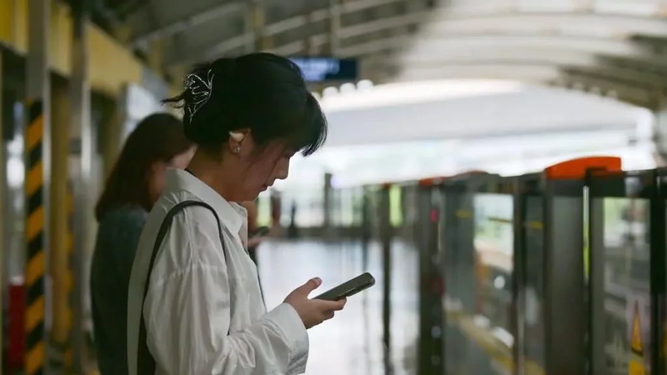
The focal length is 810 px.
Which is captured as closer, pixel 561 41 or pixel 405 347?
pixel 405 347

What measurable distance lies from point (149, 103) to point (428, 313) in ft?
14.8

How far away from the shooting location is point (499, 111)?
22594 millimetres

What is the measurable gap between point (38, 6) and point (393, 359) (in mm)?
4150

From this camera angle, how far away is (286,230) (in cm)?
2314

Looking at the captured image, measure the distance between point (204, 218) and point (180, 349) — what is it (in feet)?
0.79

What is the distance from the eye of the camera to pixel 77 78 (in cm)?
656

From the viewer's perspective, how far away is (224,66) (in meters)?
1.60

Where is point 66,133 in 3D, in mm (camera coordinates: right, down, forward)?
(-2366, -481, 7156)

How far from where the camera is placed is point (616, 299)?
2619 mm

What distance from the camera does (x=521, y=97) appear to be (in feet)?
73.2

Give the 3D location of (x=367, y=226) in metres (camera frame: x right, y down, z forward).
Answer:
(0.50, 0.57, 11.94)

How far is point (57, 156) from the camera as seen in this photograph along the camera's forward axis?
7.23 m

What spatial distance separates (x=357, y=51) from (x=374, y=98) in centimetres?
899

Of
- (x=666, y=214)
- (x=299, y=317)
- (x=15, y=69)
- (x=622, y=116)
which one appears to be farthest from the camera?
(x=622, y=116)

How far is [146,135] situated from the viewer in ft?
8.79

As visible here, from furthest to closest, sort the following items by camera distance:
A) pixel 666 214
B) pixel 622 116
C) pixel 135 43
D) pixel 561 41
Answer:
pixel 622 116
pixel 561 41
pixel 135 43
pixel 666 214

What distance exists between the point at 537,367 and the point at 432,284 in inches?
101

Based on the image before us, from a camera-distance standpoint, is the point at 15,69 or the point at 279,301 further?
the point at 279,301

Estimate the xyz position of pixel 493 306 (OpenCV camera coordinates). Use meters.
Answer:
(0.86, 0.64, 4.36)

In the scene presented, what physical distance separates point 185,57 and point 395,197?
544 centimetres

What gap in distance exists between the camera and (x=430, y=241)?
5832 mm
